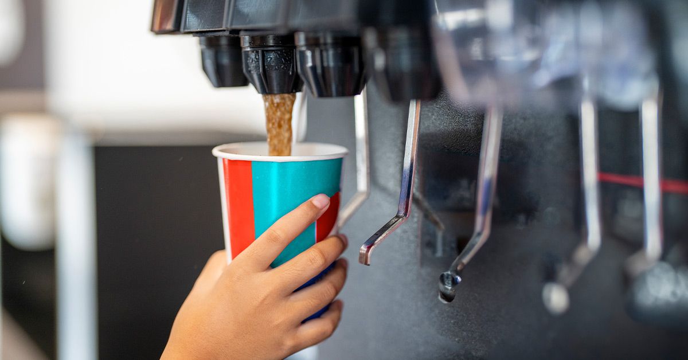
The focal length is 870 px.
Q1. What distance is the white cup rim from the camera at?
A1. 24.3 in

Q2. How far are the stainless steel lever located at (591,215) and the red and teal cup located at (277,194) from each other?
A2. 7.3 in

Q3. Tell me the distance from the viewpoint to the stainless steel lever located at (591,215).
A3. 18.4 in

